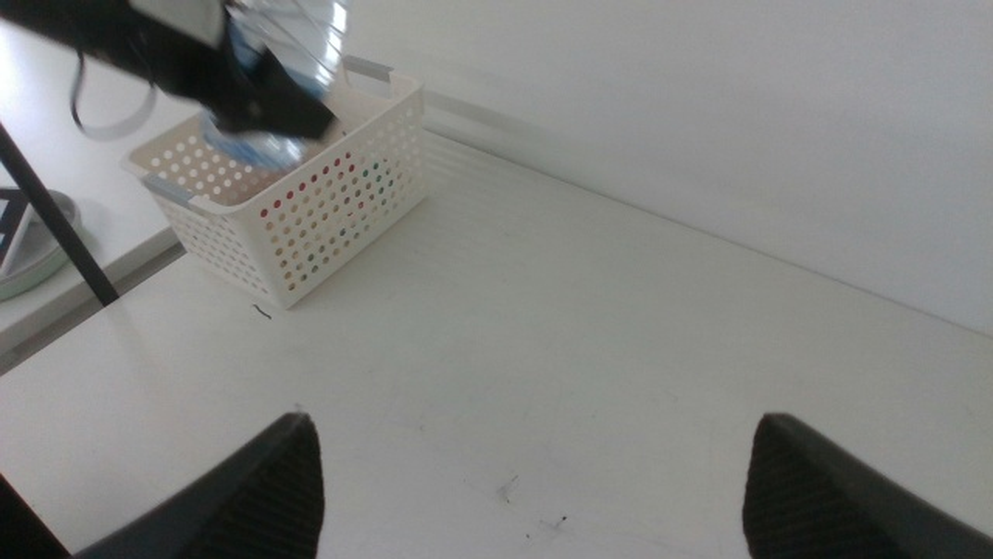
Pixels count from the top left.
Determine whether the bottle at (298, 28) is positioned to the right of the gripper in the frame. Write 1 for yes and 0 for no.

0

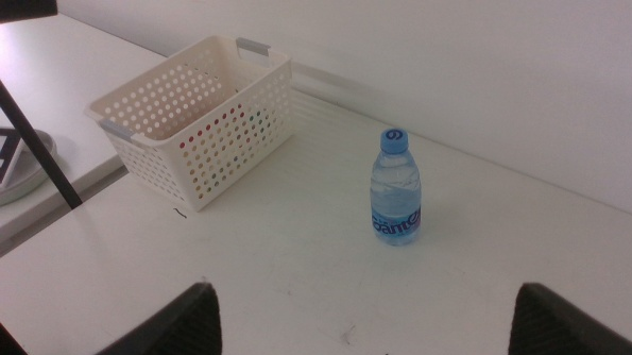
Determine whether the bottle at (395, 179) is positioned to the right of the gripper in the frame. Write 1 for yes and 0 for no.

1

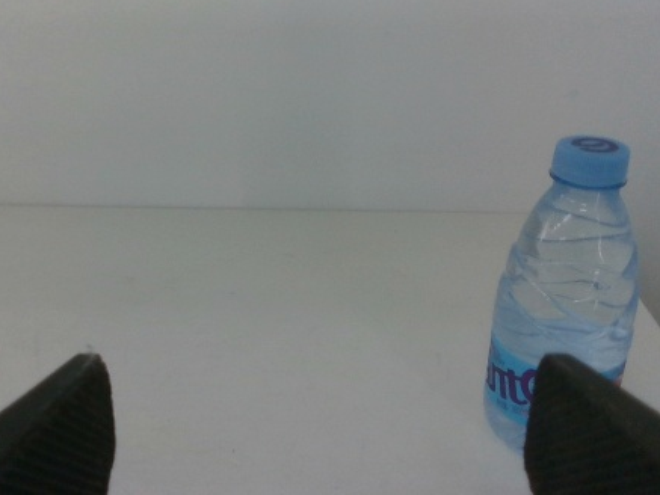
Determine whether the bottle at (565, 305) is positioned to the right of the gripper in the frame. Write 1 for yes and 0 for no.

1

